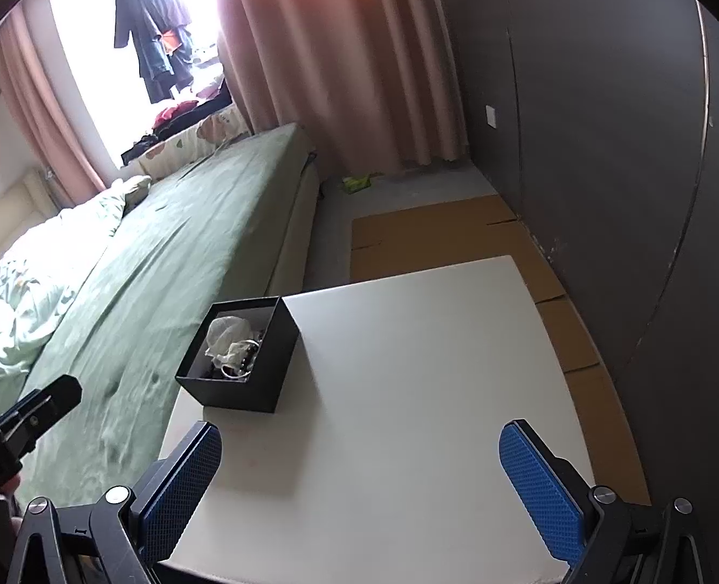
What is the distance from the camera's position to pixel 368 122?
143.1 cm

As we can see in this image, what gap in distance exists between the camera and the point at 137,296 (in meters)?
0.603

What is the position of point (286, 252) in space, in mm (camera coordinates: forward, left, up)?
(925, 206, 114)

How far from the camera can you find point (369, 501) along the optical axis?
0.226 m

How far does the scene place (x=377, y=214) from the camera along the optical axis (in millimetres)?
1419

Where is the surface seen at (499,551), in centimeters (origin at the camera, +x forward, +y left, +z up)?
(16.9, -10.3, -18.3)

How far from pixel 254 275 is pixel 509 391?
0.570m

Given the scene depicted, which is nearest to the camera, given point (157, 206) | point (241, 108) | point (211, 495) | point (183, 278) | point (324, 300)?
point (211, 495)

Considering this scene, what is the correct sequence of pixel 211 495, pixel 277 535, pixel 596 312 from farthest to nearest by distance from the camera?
pixel 596 312 → pixel 211 495 → pixel 277 535

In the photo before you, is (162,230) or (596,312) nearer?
(596,312)

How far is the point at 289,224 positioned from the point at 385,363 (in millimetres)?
770

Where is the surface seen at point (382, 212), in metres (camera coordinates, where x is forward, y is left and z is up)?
(1.426, -0.098, 0.347)

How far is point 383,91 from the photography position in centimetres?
133.2

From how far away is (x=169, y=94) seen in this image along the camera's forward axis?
1.712 meters

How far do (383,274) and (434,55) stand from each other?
1.056 m

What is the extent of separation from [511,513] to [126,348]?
0.596m

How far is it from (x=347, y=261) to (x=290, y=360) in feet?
2.908

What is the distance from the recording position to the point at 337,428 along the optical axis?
28.4 cm

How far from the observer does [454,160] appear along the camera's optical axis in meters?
1.683

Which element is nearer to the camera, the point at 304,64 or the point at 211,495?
the point at 211,495

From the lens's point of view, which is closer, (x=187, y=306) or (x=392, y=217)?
(x=187, y=306)

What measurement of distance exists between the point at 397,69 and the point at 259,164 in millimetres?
810

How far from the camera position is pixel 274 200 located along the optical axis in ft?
2.998
